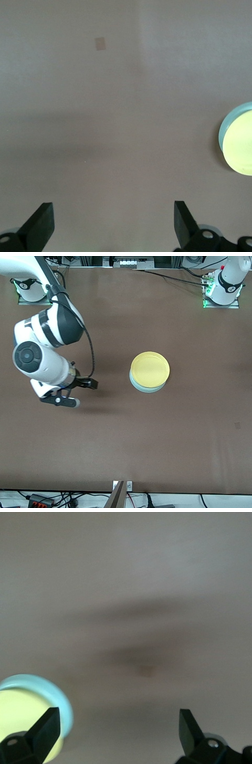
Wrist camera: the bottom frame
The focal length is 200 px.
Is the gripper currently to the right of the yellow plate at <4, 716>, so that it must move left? Yes.
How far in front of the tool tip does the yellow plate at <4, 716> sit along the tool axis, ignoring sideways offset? Close to 0.230 meters.
